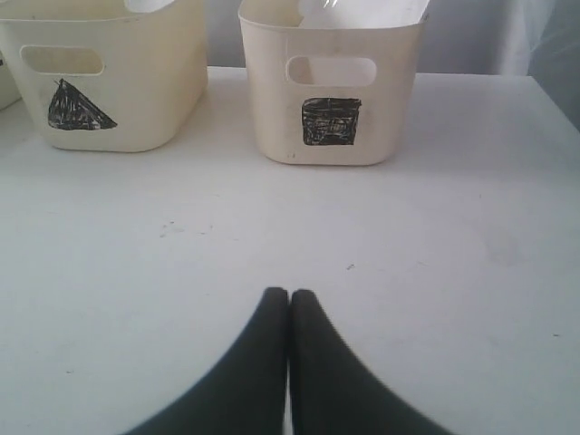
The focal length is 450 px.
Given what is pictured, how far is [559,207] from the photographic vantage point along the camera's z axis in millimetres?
421

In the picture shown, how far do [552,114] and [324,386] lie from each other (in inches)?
24.49

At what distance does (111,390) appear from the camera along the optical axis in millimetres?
286

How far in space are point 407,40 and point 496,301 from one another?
22.6 centimetres

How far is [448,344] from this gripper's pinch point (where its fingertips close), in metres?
0.221

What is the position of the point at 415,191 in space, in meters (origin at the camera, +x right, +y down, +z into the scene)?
(0.128, -0.006, 0.451)

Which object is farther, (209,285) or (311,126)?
(311,126)

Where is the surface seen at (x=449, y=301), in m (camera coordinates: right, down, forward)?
(0.119, 0.077, 0.334)

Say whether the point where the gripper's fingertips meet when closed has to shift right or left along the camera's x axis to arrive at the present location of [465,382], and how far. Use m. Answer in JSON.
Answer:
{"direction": "right", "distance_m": 0.108}

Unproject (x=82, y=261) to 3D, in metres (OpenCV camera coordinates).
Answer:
(-0.177, 0.055, 0.385)

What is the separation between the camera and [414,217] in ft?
1.369

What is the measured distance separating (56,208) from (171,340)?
0.220 m

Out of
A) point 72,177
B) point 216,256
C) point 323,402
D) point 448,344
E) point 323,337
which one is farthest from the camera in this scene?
point 72,177

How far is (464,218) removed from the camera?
413 millimetres

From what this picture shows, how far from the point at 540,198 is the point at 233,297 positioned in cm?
30.8

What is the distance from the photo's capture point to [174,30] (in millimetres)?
480

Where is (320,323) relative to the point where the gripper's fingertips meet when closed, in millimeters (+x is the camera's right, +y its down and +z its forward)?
(5, -7, -25)

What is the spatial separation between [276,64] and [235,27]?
0.390m

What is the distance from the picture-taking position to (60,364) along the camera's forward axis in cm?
30.2

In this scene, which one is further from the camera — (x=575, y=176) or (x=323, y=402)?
(x=575, y=176)

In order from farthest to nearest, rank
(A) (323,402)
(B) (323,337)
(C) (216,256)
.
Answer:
(C) (216,256), (B) (323,337), (A) (323,402)

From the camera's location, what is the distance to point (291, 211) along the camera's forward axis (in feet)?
1.416

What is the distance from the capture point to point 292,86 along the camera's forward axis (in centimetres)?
42.5

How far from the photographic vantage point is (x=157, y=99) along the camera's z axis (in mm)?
488

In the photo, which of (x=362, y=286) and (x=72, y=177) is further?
(x=72, y=177)

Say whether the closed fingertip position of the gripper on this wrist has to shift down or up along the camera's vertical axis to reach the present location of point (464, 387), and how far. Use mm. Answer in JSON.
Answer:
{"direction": "down", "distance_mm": 84}
